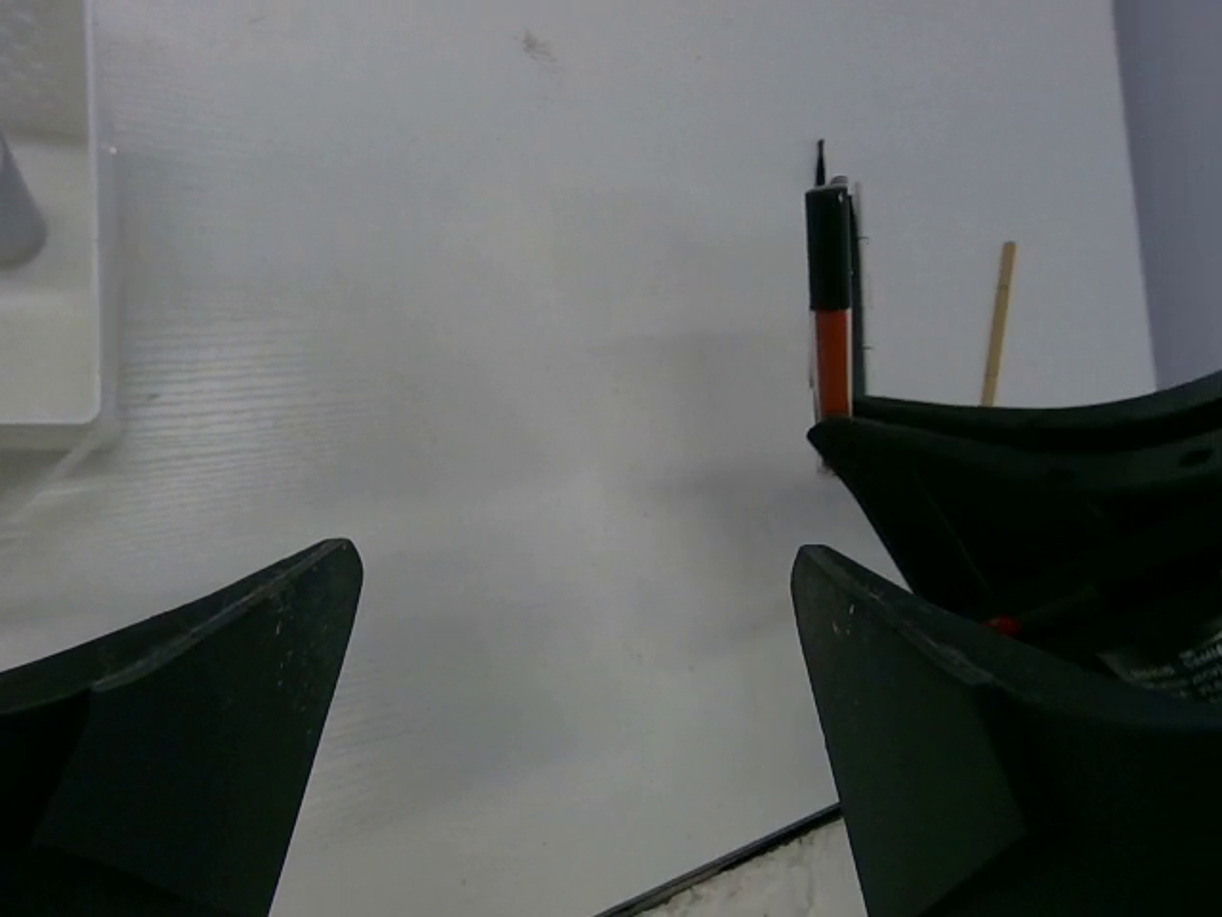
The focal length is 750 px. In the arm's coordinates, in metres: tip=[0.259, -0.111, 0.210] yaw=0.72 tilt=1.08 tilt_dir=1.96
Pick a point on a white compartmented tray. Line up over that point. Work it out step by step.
White compartmented tray: at (58, 300)
Spot straight below the gripper: (353, 550)
Gap right in the image ≈ -0.109 m
Gap up in the image ≈ 0.089 m
Image right, in the arm's axes = (cos(yaw), sin(yaw)) = (cos(0.72), sin(0.72)) = (0.752, 0.659)
Image up, in the arm's axes = (-sin(yaw), cos(yaw)) = (-0.659, 0.752)
Move = gap right * image right + gap up * image up = -0.109 * (0.752, 0.659) + 0.089 * (-0.659, 0.752) = (-0.141, -0.005) m
New position = tip + move = (0.259, -0.111) + (-0.141, -0.005) = (0.118, -0.116) m
Length of the move = sqrt((-0.141)^2 + (-0.005)^2) = 0.141 m
Lined up to begin with (within 0.02 m)? 0.141 >= 0.02, so no
